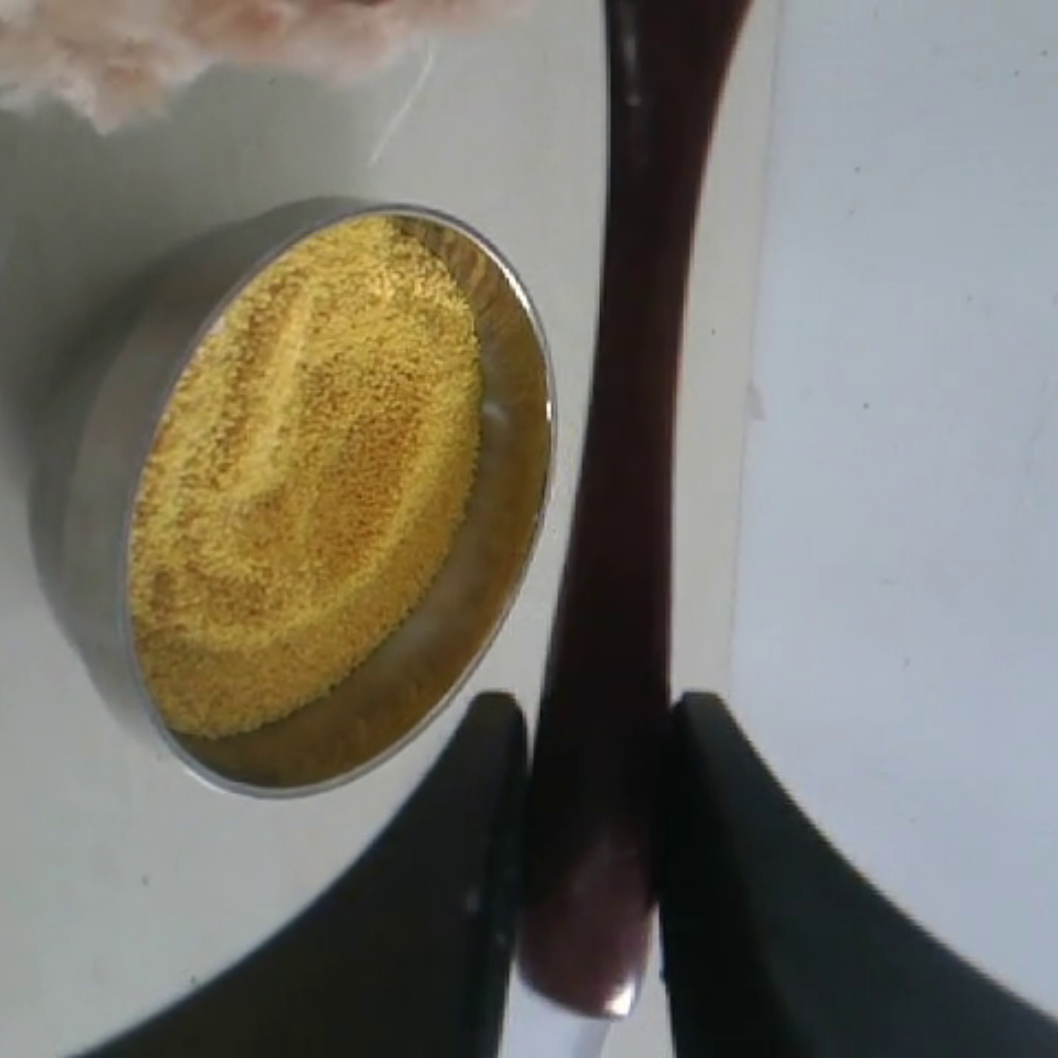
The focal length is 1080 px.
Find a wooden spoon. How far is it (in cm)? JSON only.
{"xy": [589, 898], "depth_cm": 10.6}
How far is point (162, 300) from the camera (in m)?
0.213
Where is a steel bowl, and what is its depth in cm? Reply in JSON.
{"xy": [113, 391], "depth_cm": 20.4}
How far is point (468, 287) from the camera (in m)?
0.284
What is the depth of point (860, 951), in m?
0.071
